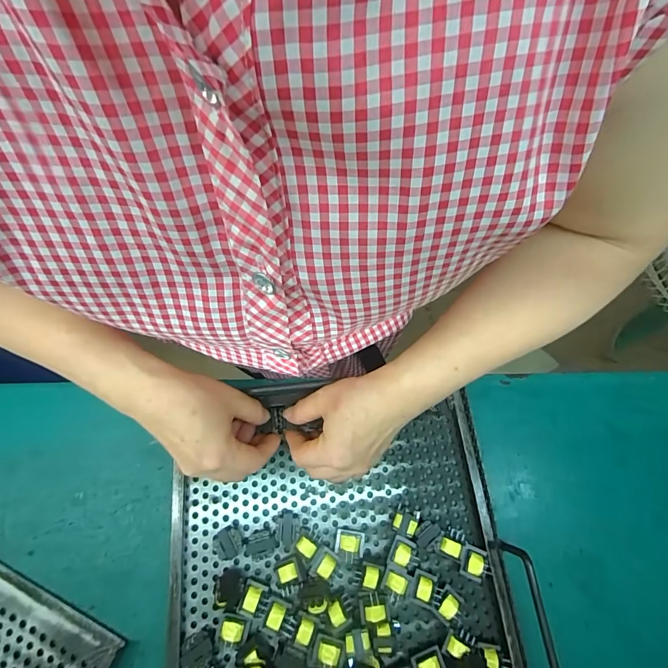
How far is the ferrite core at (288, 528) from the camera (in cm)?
32.1
